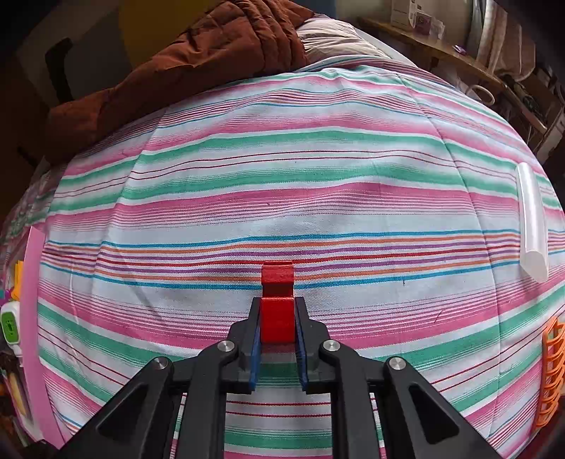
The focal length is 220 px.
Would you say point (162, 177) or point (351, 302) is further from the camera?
point (162, 177)

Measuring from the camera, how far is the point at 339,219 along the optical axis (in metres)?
0.138

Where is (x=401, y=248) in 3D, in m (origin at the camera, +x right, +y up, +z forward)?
(0.082, -0.002, 0.126)

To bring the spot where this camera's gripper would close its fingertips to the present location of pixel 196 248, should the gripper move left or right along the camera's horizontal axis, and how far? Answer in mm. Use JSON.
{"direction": "left", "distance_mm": 57}

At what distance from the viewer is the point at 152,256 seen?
0.466 ft

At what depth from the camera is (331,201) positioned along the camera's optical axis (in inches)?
5.64

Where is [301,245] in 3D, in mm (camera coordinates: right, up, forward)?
(15, 0, 134)

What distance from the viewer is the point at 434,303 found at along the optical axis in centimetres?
10.9

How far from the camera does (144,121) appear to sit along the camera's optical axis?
0.220 meters

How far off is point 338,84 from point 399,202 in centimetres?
17.7

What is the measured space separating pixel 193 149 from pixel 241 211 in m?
0.092

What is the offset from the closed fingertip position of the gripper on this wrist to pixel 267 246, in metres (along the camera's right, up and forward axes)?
(-0.007, 0.036, 0.007)

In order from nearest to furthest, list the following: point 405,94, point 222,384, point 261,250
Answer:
point 222,384, point 261,250, point 405,94

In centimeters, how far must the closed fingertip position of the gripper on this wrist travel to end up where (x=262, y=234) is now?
4.6

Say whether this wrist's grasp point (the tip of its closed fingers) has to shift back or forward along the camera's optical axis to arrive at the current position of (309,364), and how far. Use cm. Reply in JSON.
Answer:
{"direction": "back", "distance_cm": 5.9}

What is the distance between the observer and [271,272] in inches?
4.12

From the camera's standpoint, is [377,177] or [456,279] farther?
[377,177]

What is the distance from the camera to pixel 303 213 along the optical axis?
142 millimetres

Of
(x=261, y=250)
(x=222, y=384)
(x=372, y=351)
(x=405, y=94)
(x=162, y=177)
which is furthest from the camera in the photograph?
(x=405, y=94)

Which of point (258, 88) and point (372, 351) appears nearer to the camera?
point (372, 351)

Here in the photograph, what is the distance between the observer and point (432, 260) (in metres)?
0.120

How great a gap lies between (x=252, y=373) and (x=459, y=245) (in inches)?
6.37

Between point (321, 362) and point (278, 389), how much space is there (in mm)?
49

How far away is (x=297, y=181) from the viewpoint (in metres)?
0.153

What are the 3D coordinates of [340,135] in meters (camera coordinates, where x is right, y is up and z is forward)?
(0.056, 0.098, 0.168)

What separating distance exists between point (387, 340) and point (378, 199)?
0.095 meters

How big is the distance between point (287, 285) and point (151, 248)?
11.0cm
